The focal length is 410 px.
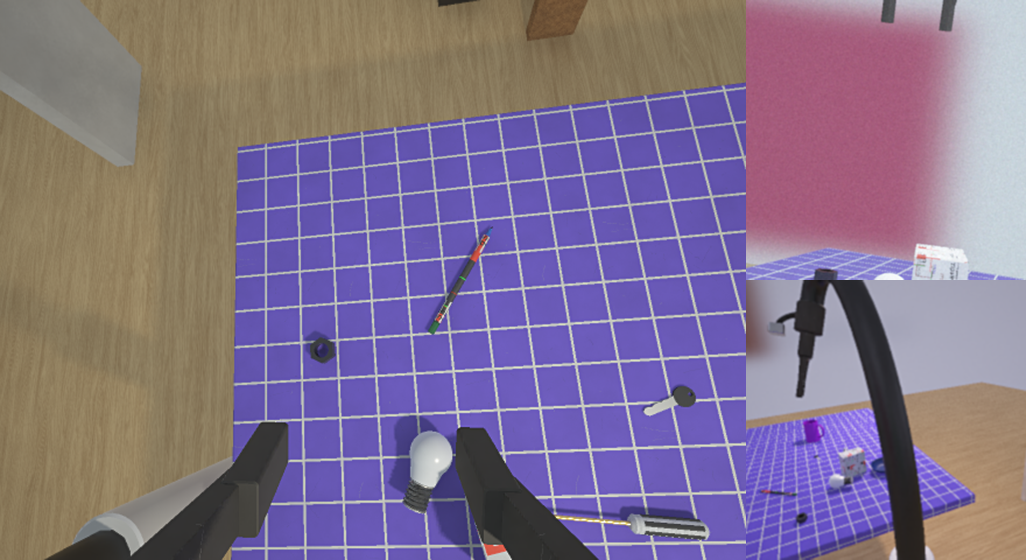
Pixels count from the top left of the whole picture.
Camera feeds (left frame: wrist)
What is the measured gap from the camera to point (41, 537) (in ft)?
4.43

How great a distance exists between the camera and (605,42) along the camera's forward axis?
1.47 meters

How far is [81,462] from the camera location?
1387 millimetres

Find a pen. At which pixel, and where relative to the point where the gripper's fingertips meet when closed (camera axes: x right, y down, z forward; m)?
(460, 282), offset (0.098, -0.057, 0.312)

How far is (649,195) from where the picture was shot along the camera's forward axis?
0.46 m

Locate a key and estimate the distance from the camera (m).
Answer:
(674, 400), 0.413 m

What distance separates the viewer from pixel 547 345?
44.3 centimetres

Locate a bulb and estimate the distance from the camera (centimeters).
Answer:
(426, 468), 39.6 centimeters

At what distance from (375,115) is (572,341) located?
1.30 meters

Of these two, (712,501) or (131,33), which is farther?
(131,33)

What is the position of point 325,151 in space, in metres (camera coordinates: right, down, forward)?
(-0.061, -0.165, 0.527)

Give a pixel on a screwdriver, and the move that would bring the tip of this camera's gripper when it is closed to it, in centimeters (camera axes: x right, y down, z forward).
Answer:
[655, 525], offset (26.3, 16.8, 23.2)

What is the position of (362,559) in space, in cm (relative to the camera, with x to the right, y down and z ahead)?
(-1.1, 28.8, 42.1)

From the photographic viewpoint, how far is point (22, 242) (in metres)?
1.61

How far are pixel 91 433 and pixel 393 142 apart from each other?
1.50 metres

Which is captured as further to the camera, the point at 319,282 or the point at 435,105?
the point at 435,105

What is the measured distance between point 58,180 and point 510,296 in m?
1.90

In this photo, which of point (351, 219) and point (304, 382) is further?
point (351, 219)

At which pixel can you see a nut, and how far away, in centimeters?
[314, 352], 46.2 centimeters

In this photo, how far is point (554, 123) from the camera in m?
0.49

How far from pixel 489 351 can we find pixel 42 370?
169.5 cm

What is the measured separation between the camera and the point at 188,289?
57.98 inches
